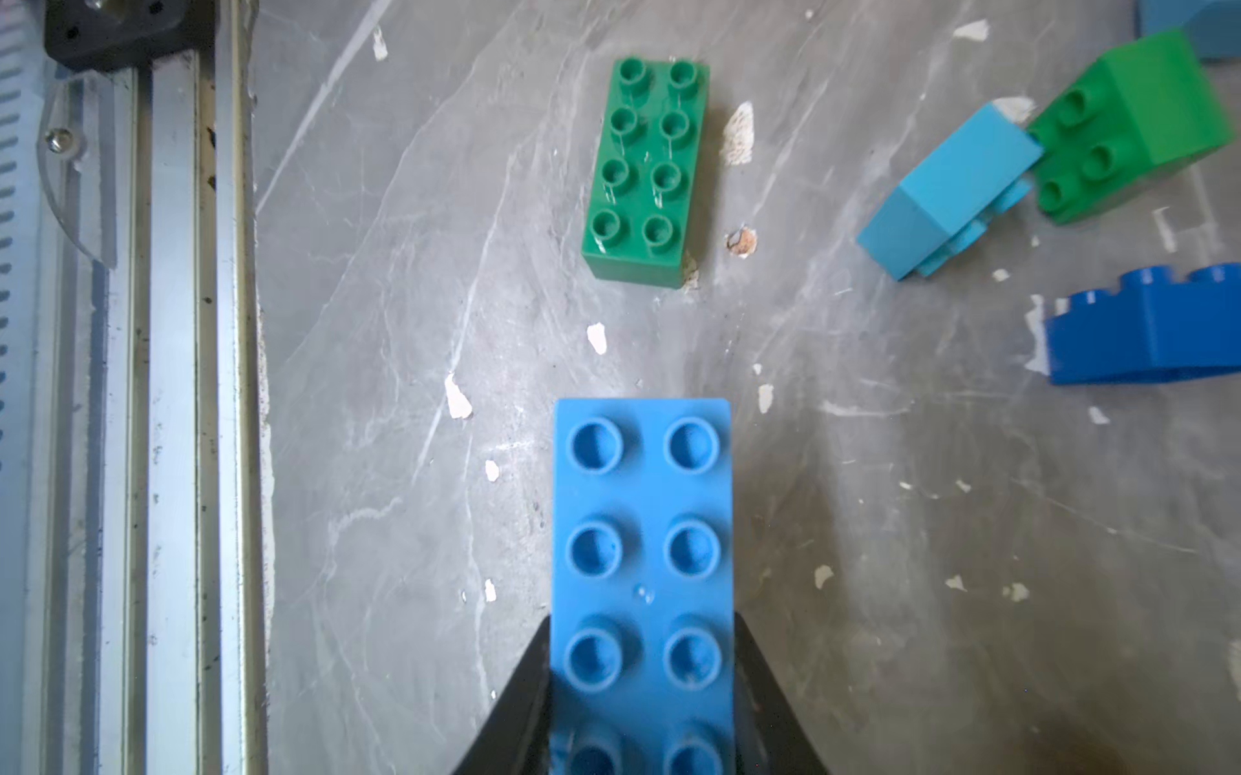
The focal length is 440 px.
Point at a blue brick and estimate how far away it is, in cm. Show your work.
Pixel: (644, 458)
Endpoints: (552, 587), (732, 587)
Size in the image = 732 − 552 = 180 px
True size ≈ 2.8 cm
Distance from the camera = focal length × true size / size in the image = 440 × 2.8 / 180 = 6.8 cm
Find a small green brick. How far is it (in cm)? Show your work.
Pixel: (657, 95)
Endpoints: (596, 163), (694, 176)
Size in the image = √((694 − 596)² + (176 − 163)²) = 99 px
True size ≈ 3.1 cm
Distance from the camera = focal length × true size / size in the image = 440 × 3.1 / 99 = 13.8 cm
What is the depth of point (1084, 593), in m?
0.131
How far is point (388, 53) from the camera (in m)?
0.184
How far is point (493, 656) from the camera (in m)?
0.148
